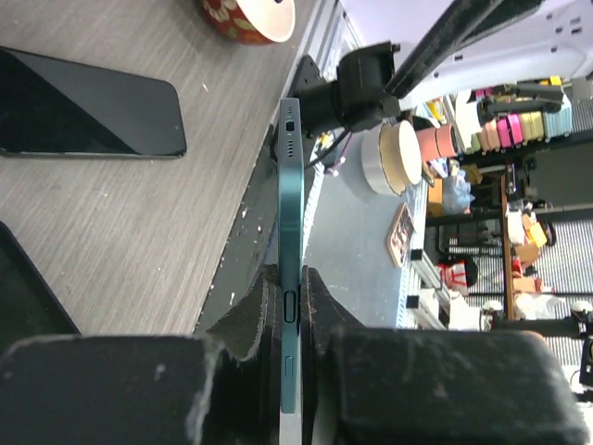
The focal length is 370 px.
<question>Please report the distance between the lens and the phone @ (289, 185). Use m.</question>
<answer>0.101 metres.</answer>
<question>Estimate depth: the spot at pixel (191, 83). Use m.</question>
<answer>0.362 metres.</answer>
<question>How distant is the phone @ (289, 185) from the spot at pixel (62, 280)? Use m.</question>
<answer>0.223 metres.</answer>
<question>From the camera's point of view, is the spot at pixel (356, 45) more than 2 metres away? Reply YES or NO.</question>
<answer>NO.</answer>
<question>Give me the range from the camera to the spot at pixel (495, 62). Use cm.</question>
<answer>36.9 centimetres.</answer>
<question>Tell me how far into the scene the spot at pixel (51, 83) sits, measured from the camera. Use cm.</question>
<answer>24.9 centimetres.</answer>
